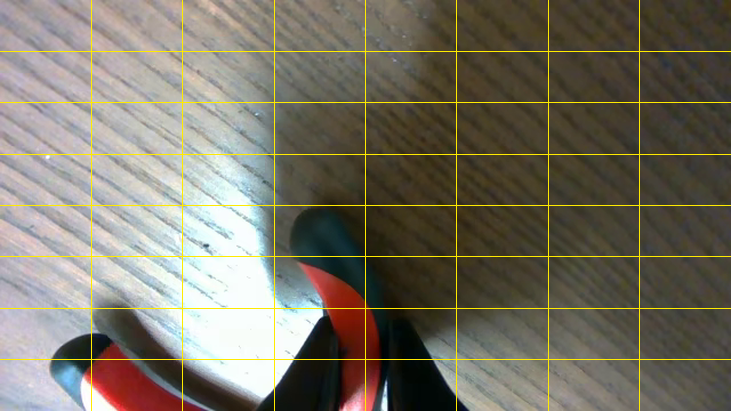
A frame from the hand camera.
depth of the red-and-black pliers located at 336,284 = 8.1 cm
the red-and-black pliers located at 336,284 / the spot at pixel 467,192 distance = 3.6 cm
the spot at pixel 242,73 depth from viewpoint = 7.9 cm
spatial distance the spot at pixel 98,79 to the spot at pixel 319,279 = 6.5 cm
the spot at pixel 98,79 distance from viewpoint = 8.1 cm
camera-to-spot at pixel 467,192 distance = 8.3 cm
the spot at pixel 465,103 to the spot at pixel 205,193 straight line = 6.2 cm
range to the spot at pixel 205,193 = 8.7 cm
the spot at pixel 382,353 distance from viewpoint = 8.4 cm
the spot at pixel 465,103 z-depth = 7.7 cm
